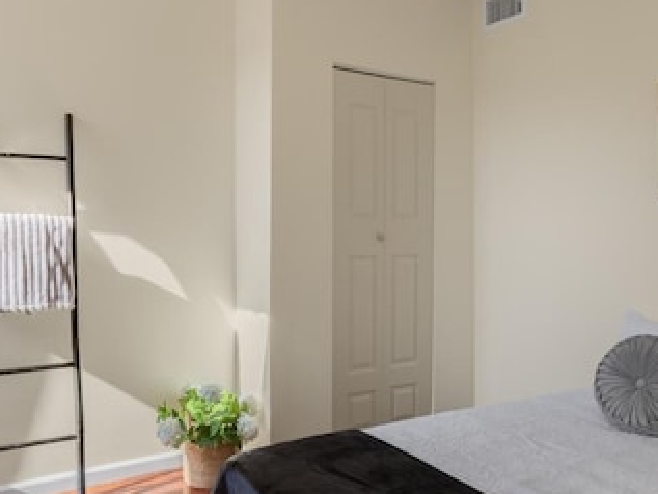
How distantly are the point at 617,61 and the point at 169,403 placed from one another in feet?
9.18

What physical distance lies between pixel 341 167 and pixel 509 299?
1.24 meters

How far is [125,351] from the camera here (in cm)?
303

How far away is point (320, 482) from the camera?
1.90 meters

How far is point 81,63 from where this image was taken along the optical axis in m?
2.87

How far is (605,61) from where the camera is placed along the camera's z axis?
3.13 meters

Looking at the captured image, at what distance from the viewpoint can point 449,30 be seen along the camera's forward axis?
368 cm

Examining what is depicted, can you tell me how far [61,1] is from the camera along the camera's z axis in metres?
2.81

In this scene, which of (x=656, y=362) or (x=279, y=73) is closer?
(x=656, y=362)

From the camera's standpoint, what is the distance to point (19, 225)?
255cm

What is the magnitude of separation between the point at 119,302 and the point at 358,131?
5.02 ft

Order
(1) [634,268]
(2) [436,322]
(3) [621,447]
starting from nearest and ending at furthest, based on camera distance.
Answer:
(3) [621,447] → (1) [634,268] → (2) [436,322]

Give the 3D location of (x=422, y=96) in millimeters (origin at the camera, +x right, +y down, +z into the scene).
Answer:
(527, -871, 3597)

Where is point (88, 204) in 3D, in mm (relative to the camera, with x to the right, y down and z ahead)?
(-1167, -207, 2902)

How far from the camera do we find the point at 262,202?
312cm

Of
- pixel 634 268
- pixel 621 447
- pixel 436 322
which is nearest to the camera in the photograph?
pixel 621 447

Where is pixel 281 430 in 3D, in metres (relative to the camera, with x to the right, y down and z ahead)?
(-0.25, 0.91, 3.09)

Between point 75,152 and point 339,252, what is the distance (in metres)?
1.42

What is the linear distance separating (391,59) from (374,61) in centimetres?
12

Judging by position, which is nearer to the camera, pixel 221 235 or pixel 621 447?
pixel 621 447

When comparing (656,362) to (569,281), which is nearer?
(656,362)

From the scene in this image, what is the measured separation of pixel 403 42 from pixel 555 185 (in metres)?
1.14

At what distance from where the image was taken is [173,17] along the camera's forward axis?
3134 mm
